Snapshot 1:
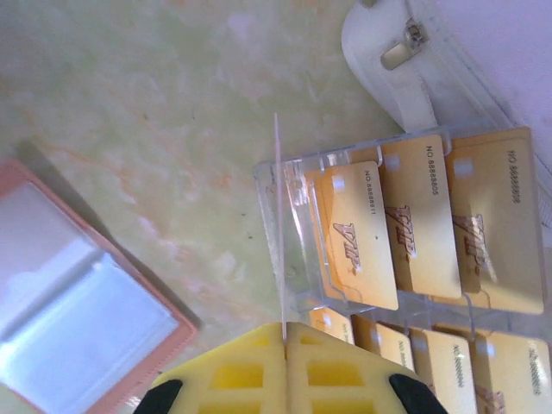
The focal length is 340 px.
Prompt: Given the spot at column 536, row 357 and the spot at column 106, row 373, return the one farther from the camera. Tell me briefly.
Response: The spot at column 106, row 373 lies farther out.

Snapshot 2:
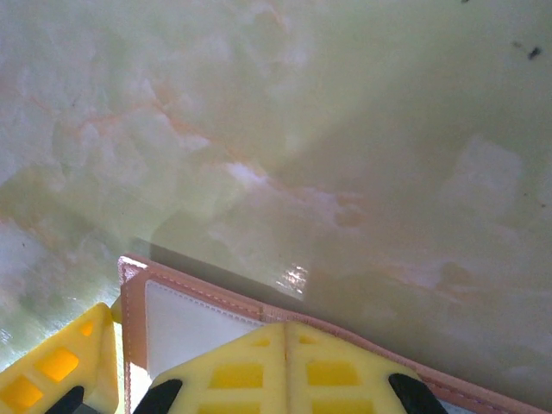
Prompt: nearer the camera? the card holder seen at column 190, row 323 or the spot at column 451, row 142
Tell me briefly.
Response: It's the spot at column 451, row 142.

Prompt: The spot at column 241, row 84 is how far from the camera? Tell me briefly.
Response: The depth is 92 millimetres.

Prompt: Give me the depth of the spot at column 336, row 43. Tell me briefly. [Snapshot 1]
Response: About 245 millimetres from the camera.

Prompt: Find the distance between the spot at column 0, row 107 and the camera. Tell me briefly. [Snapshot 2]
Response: 143 millimetres.

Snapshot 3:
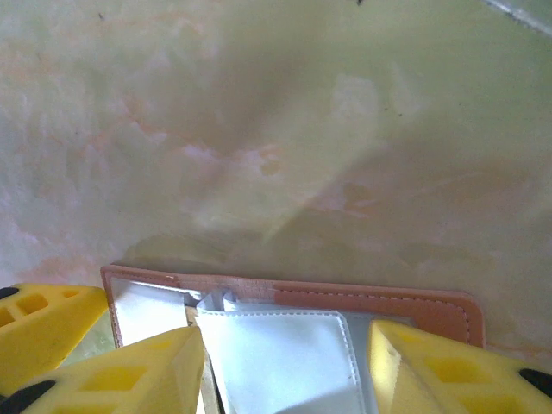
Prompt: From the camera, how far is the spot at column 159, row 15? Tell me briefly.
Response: Close to 117 millimetres.

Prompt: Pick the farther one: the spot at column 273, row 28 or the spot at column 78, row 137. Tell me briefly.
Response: The spot at column 78, row 137 is further away.

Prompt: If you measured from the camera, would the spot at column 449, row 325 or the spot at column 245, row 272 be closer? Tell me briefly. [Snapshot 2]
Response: It looks like the spot at column 449, row 325 is nearer.

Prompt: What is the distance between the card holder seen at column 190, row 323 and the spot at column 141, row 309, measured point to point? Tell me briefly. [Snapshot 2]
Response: Roughly 23 millimetres.

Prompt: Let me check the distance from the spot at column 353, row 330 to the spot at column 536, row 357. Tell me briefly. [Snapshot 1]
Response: Around 94 millimetres.

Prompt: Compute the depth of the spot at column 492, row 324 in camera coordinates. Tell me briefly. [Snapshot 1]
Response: I'd estimate 177 millimetres.

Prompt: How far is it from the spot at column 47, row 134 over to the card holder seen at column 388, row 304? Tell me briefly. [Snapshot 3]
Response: approx 181 millimetres

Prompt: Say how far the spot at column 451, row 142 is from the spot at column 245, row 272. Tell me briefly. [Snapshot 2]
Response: Looks like 68 millimetres.

